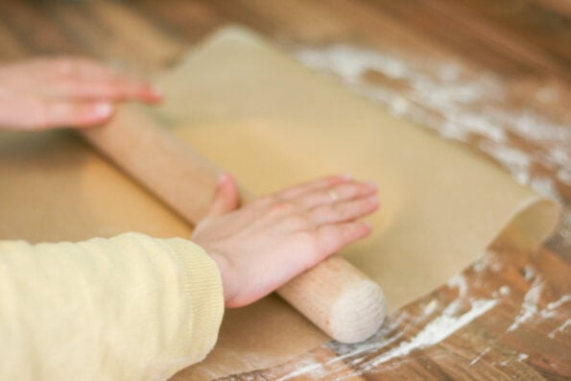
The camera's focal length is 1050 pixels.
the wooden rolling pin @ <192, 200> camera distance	0.90m.
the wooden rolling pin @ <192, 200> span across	0.05m.
